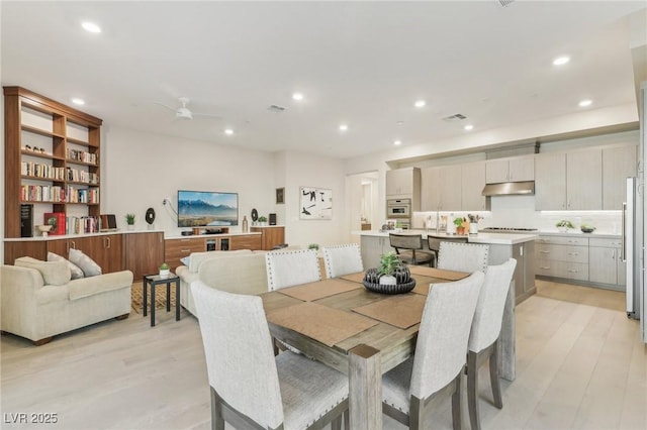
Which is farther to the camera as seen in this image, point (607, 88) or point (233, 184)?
point (233, 184)

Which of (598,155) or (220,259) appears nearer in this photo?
(220,259)

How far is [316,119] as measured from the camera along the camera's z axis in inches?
208

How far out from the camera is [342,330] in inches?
53.3

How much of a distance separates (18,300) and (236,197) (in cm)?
470

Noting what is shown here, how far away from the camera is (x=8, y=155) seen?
394 cm

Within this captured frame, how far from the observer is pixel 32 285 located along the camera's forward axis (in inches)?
112

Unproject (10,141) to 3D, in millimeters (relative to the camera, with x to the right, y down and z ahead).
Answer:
(-4057, -950, 3961)

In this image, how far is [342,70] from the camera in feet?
11.4

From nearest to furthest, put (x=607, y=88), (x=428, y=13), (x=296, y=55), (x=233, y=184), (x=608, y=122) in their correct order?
1. (x=428, y=13)
2. (x=296, y=55)
3. (x=607, y=88)
4. (x=608, y=122)
5. (x=233, y=184)

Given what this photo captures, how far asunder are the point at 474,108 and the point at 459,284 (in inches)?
171

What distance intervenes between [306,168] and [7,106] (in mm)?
5542

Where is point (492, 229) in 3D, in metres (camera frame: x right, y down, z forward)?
(3.50, 0.30, 6.31)

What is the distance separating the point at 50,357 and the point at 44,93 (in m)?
3.57

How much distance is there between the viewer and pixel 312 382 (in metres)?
1.40

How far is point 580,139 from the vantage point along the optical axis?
551 cm

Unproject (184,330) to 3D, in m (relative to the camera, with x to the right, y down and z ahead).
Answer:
(-1.48, 1.24, 3.26)

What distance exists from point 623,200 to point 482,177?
217 centimetres

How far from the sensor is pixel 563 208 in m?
5.40

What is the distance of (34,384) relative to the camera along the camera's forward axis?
7.36 feet

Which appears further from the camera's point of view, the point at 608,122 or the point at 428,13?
the point at 608,122

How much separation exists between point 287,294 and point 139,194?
5406mm

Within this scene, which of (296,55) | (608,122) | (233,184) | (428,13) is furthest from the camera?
(233,184)
